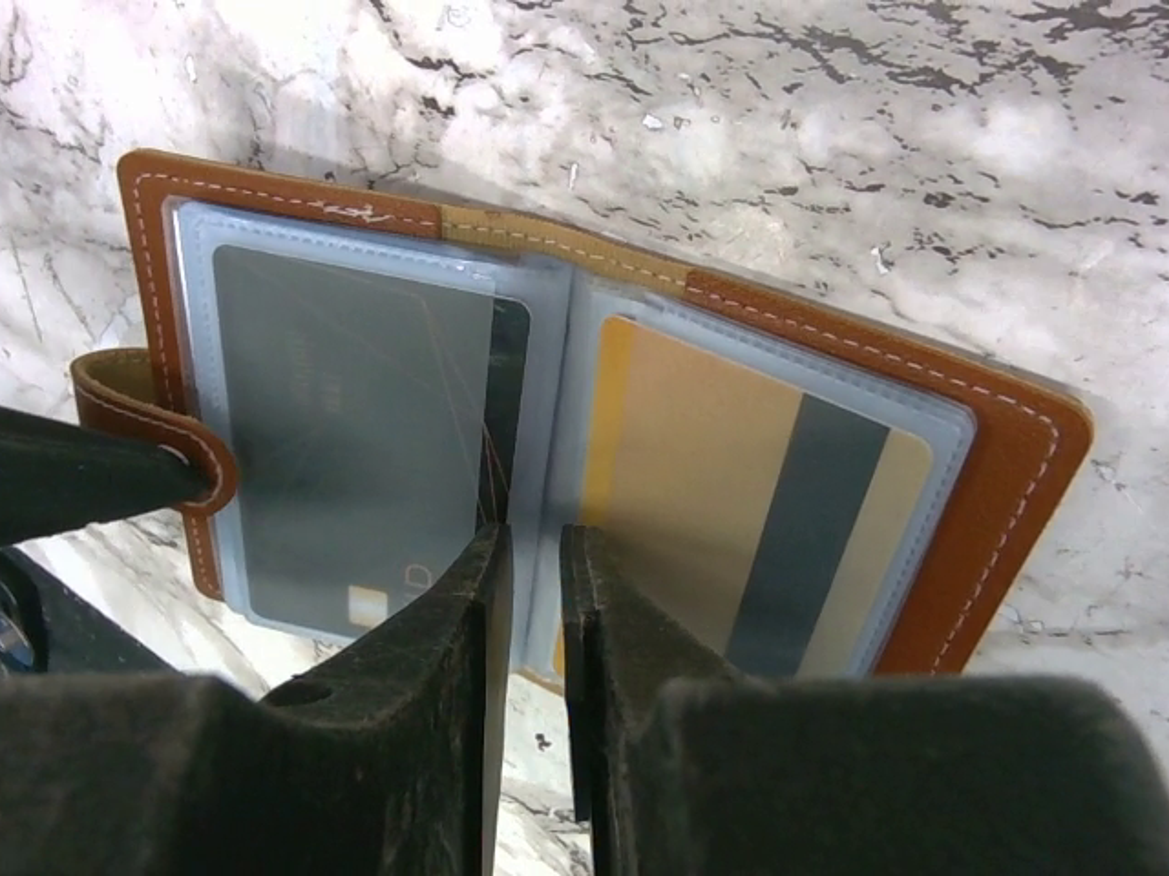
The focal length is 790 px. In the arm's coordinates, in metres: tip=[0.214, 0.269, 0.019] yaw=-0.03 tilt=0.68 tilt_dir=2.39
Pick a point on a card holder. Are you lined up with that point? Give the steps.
Card holder: pixel (1031, 429)
Where the gripper would land if it went straight down: (567, 517)
Offset right in the image ≈ 0.074 m
Offset up in the image ≈ 0.039 m
Image right, in the arm's axes = (cos(yaw), sin(yaw)) = (cos(-0.03), sin(-0.03)) = (1.000, -0.030)
Image up, in the arm's axes = (-sin(yaw), cos(yaw)) = (0.030, 1.000)
Move = offset right × image right + offset up × image up = 0.074 × (1.000, -0.030) + 0.039 × (0.030, 1.000) = (0.075, 0.037) m
Goal = tip + move = (0.214, 0.269) + (0.075, 0.037) = (0.289, 0.306) m
Distance to move = √(0.075² + 0.037²) = 0.084 m
Lined up (within 0.02 m)? 0.084 ≥ 0.02, so no
